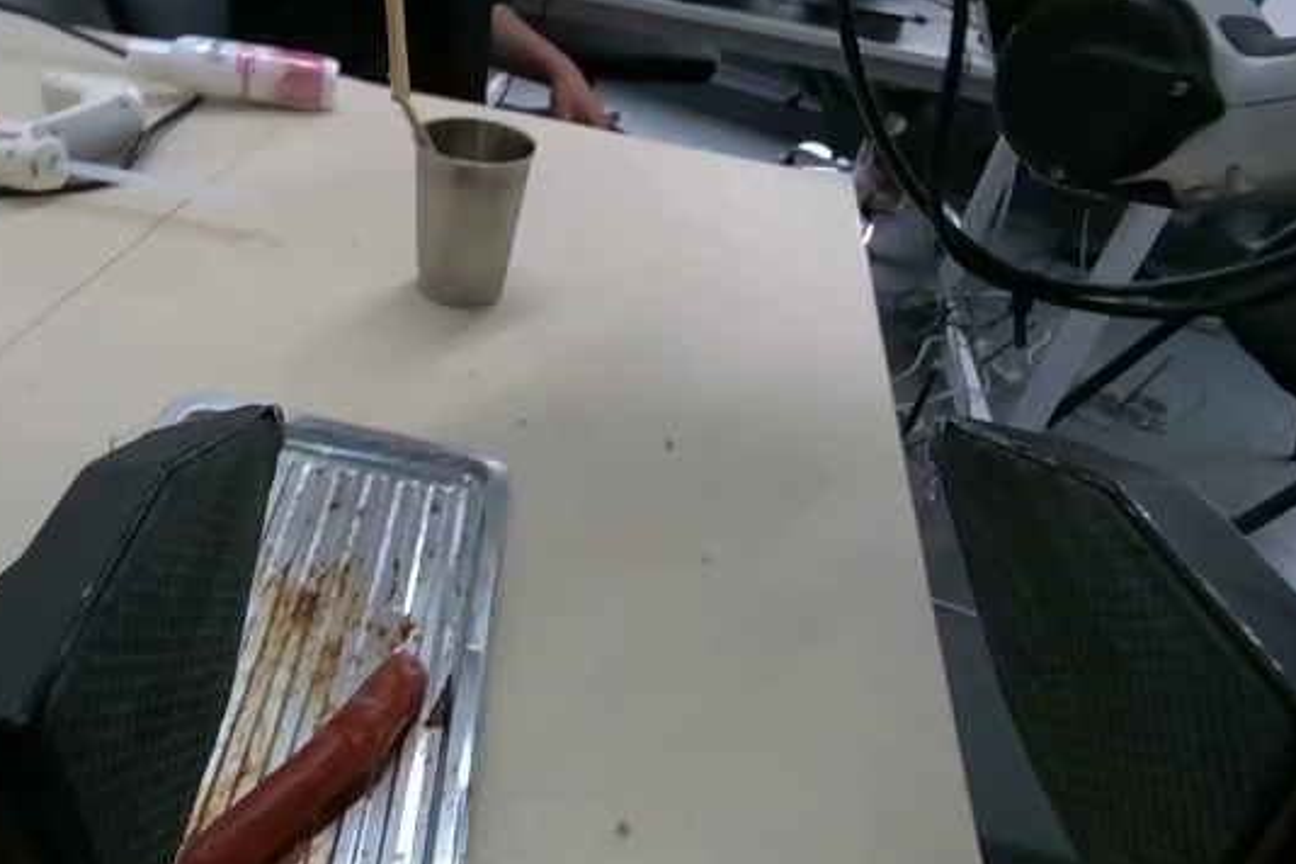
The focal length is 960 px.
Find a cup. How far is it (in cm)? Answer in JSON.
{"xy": [474, 171], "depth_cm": 45.6}
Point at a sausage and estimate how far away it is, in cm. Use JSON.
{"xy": [285, 806], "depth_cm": 24.9}
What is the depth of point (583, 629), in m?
0.319
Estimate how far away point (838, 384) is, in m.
0.470
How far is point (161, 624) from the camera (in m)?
0.071
